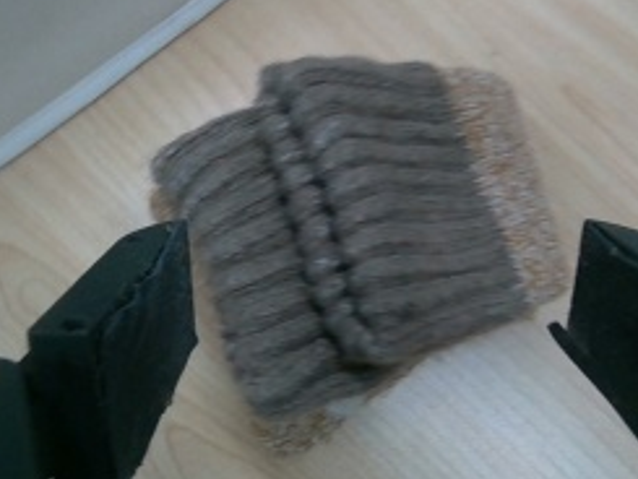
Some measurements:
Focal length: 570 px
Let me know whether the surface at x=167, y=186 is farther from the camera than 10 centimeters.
Yep
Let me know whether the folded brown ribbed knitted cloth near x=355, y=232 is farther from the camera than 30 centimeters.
Nope
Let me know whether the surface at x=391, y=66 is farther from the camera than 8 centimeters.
Yep
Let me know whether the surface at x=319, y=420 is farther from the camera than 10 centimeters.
Yep
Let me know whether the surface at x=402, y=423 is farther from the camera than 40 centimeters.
Nope
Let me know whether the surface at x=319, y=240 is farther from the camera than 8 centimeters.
Yep
